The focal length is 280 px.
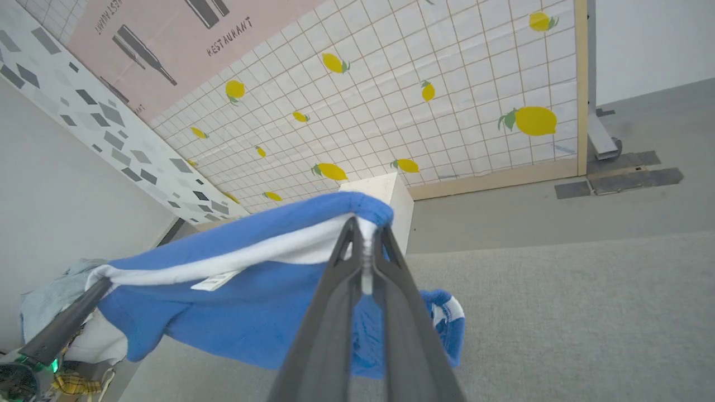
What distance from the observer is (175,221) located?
1.880m

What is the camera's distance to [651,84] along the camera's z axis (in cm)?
63.8

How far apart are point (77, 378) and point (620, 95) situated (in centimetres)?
224.1

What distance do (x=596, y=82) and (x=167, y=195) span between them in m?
1.708

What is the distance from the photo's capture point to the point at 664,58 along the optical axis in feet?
1.947

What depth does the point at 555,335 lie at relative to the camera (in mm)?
223

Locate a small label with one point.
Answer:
[215,281]

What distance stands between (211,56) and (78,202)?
1.444 meters

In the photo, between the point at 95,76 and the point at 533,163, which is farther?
the point at 95,76

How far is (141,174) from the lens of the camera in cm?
126.4

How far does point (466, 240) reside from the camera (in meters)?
0.746

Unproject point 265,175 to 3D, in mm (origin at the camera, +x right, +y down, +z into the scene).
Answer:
(-347, -91, 1037)

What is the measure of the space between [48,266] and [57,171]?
0.496 meters

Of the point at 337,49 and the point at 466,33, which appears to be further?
the point at 337,49

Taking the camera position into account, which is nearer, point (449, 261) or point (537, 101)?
point (449, 261)

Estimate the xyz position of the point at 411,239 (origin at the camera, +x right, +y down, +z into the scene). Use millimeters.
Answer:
(165, 121, 847)

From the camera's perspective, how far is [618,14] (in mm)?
563

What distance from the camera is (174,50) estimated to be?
0.718 metres
